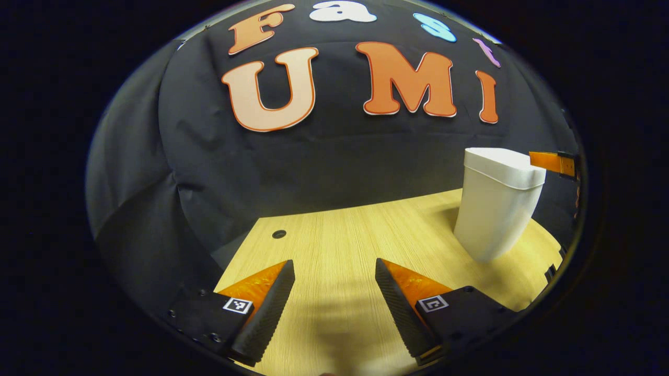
Operator: what is the distance from camera to pixel (x=405, y=160) minus the distance to pixel (x=276, y=100)
Measure in meters. Round it. Reply in plain English.
Robot: by 0.12 meters
Operator: Straight-line distance, pixel (x=395, y=118) to pixel (x=237, y=134)? Measure in meters. Round it. Reply in plain English.
Robot: 0.48 meters
Operator: Which has the lower depth value, pixel (x=424, y=107) or pixel (x=215, y=236)? Reply in plain English.
Robot: Pixel (x=424, y=107) is closest.
Operator: For the log: distance between pixel (x=237, y=225) and pixel (x=424, y=107)? Measure in meters. Round it. Reply in plain English.
Robot: My estimate is 0.79 meters.
Operator: Which one is less deep in the scene, pixel (x=237, y=225) or pixel (x=237, y=134)? Reply in plain English.
Robot: Looks like pixel (x=237, y=134).
Operator: At what distance from the camera does pixel (x=395, y=118) appear? Measure in meters. Round it. Reply in plain English.
Robot: Roughly 0.43 meters from the viewpoint.
